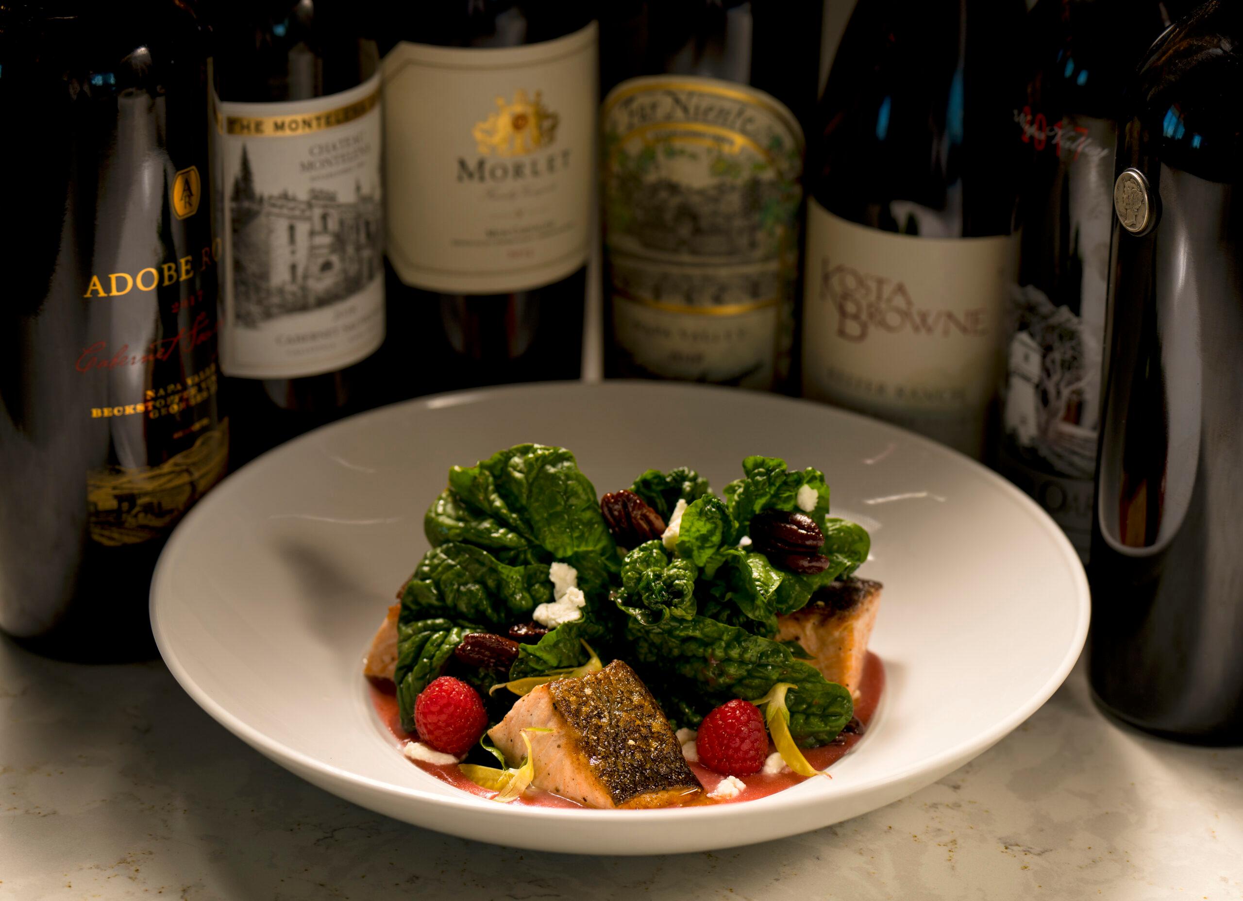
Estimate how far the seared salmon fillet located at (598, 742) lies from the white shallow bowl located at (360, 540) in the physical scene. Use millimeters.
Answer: Just about 160 mm.
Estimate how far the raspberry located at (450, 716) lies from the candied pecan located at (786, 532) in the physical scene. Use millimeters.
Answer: Just about 113 mm.
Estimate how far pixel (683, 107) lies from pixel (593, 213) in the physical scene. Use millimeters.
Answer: Just about 68 mm.
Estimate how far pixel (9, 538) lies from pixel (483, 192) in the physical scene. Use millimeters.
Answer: Just about 205 mm.
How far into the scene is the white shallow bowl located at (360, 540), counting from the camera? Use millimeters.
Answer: The white shallow bowl located at (360, 540) sits about 732 mm away.
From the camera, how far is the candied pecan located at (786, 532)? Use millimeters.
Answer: Close to 640 mm.
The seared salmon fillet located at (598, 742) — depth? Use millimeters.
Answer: Around 605 mm.
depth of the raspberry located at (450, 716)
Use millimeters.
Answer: The camera is 628 mm from the raspberry located at (450, 716).
